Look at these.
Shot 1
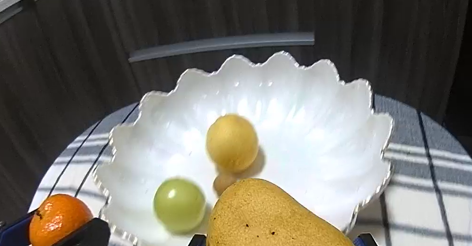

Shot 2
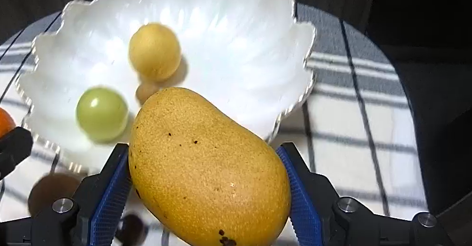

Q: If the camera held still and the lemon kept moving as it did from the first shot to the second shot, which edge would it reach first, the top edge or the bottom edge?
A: the top edge
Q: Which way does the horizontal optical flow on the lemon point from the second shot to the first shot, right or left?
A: right
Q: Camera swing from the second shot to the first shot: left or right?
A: left
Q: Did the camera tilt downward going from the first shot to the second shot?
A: yes
